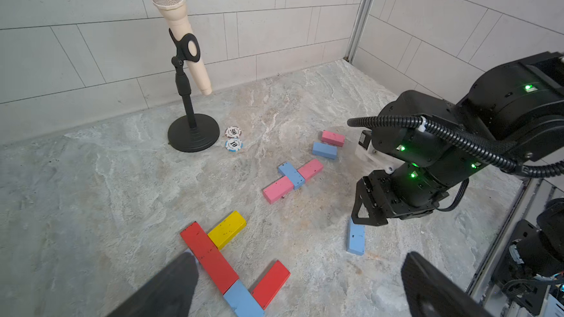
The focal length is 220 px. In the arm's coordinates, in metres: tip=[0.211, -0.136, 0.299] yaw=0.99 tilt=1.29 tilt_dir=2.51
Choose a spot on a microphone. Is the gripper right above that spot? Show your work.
Microphone: at (180, 31)
Spot straight below the gripper: below the picture
Error right in the picture ≈ -0.203 m
Error up in the picture ≈ 0.363 m
Picture right, in the arm's axes = (cos(yaw), sin(yaw)) = (cos(0.99), sin(0.99)) = (0.549, 0.836)
Picture up, in the arm's axes = (-sin(yaw), cos(yaw)) = (-0.836, 0.549)
Move = error right · picture right + error up · picture up = -0.203 · (0.549, 0.836) + 0.363 · (-0.836, 0.549) = (-0.415, 0.030) m
New position = tip + move = (0.211, -0.136) + (-0.415, 0.030) = (-0.204, -0.106) m
Length of the move = √((-0.415)² + 0.030²) = 0.416 m
Lined up (within 0.02 m)? 0.416 ≥ 0.02, so no
